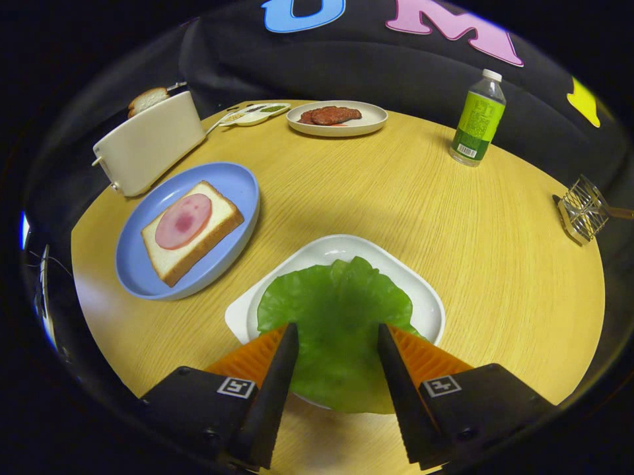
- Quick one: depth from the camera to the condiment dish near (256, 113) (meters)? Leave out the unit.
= 0.444
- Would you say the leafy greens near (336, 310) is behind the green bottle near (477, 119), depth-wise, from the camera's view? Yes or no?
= No
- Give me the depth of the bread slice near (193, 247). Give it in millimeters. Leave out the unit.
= 189
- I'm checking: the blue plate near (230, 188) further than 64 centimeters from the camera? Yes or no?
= No
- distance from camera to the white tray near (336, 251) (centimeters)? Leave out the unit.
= 19.5
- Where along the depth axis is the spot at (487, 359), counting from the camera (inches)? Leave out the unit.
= 4.5
